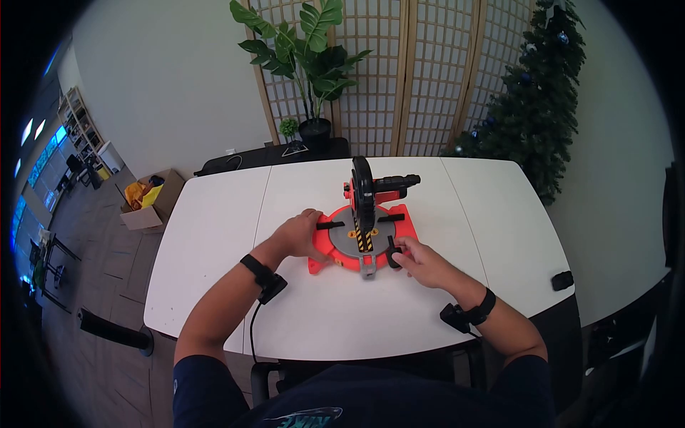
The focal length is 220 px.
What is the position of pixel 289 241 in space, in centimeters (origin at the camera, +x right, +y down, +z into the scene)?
(-11.2, 4.6, 41.1)

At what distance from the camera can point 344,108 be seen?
1.17 m

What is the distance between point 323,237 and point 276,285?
15.3 centimetres

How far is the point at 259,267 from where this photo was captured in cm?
35.8

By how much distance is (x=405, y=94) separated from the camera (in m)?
1.07

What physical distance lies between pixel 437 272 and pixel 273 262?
11.37 inches

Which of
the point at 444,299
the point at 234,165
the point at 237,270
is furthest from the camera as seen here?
the point at 234,165

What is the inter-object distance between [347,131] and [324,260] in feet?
3.43

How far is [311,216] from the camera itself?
1.548ft

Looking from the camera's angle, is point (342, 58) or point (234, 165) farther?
point (234, 165)

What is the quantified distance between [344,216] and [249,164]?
3.160 ft

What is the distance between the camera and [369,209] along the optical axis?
1.178 ft

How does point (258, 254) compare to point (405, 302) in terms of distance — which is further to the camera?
point (405, 302)

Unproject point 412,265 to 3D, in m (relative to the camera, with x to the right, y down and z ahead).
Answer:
(0.112, 0.082, 0.361)

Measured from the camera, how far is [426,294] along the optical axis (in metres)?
0.45

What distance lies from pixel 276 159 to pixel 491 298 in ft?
4.00

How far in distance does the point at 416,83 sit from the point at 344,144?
0.58 meters

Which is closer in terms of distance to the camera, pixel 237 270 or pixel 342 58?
pixel 237 270

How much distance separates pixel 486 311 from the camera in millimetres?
289

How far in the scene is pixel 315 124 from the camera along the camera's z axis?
3.634 feet

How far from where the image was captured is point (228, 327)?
0.30m

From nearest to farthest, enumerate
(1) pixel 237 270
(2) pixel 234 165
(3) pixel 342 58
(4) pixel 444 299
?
(1) pixel 237 270 → (4) pixel 444 299 → (3) pixel 342 58 → (2) pixel 234 165

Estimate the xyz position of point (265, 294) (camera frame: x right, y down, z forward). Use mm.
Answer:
(-159, 149, 384)
